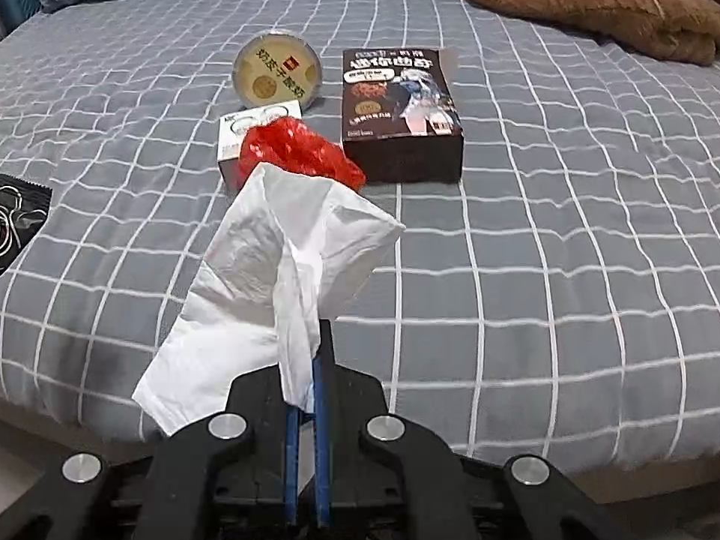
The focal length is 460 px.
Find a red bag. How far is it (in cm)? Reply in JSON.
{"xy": [283, 142], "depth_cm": 30.1}
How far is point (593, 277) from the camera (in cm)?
26.4
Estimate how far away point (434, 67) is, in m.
0.394
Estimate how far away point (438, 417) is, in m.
0.233
